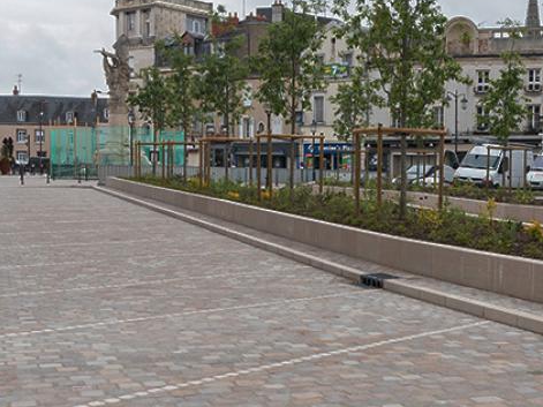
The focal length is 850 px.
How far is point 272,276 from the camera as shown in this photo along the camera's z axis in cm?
1174

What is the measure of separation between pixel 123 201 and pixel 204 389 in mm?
24369

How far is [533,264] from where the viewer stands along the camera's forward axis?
9.03 metres

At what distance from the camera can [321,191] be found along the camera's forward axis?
19.0 m

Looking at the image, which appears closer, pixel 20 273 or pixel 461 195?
pixel 20 273

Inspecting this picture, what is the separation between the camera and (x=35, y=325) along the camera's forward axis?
26.9 feet

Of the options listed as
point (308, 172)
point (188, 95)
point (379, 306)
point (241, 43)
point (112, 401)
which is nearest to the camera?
point (112, 401)

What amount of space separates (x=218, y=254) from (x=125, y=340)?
6.72 metres

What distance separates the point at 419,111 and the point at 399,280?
6678 millimetres

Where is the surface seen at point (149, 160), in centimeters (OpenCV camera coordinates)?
(-724, -254, 5096)

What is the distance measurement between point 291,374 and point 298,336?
140 centimetres

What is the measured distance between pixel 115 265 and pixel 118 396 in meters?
7.01

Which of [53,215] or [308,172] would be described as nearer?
[53,215]

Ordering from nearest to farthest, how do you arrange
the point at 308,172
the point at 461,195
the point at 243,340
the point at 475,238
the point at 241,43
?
the point at 243,340
the point at 475,238
the point at 461,195
the point at 241,43
the point at 308,172

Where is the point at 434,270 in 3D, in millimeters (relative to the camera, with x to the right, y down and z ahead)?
(2071, 850, 10790)

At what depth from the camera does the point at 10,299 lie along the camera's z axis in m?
9.71

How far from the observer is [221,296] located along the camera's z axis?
9939mm

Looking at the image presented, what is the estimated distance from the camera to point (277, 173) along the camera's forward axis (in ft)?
145

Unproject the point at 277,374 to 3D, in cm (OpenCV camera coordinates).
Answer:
(5, 127, 636)

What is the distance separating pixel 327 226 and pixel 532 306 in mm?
5509

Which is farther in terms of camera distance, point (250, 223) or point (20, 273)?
point (250, 223)

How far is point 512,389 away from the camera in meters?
5.95

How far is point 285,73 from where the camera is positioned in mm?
24582
